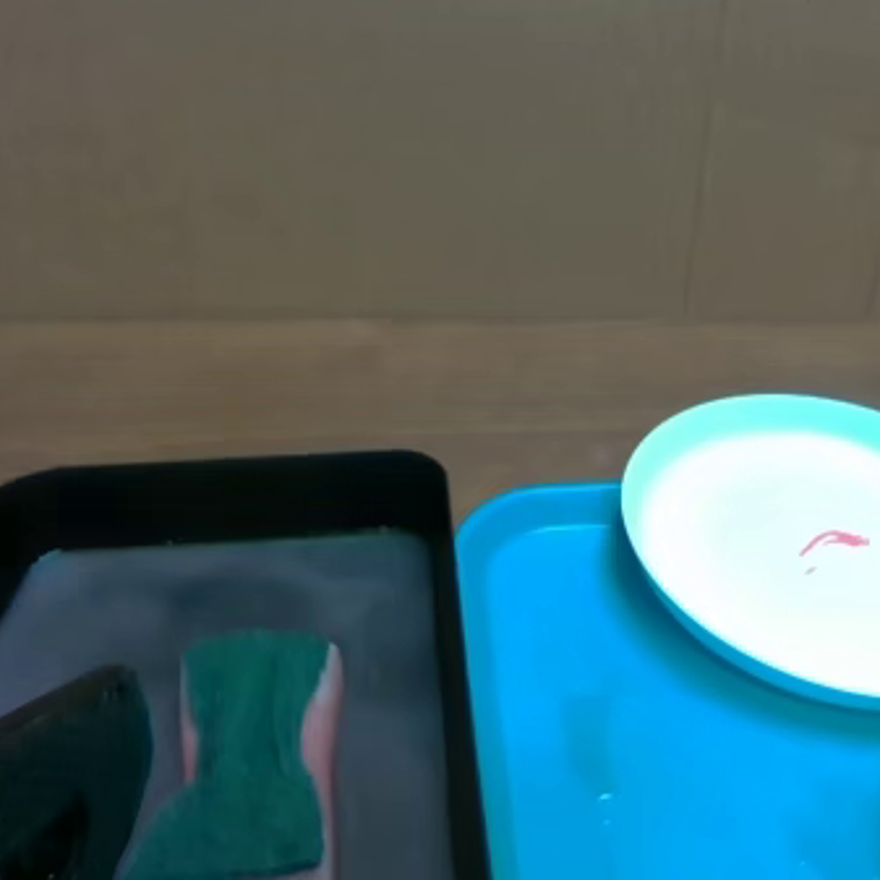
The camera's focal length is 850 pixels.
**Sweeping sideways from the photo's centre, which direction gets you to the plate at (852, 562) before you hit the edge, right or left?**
Right

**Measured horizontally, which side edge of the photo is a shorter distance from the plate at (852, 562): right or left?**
Right

